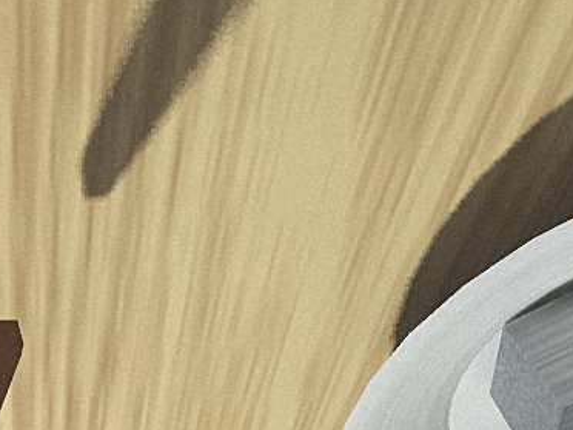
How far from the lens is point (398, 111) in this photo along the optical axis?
9.4 centimetres

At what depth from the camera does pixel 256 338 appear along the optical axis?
0.393 ft

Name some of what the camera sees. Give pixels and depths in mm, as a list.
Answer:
- plate (445, 412): 136 mm

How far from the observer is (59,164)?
88 millimetres

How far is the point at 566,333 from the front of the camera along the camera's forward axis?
0.366ft

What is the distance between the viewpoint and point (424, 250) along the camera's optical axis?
0.371 feet

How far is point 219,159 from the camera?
93 mm

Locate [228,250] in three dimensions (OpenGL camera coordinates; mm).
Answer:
(-12, -7, -105)

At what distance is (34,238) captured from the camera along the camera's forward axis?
9.6 centimetres

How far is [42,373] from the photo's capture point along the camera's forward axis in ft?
0.38
